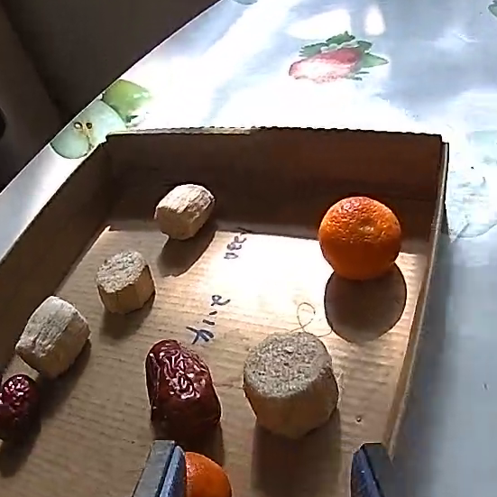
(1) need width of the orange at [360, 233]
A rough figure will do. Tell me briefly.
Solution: roughly 0.03 metres
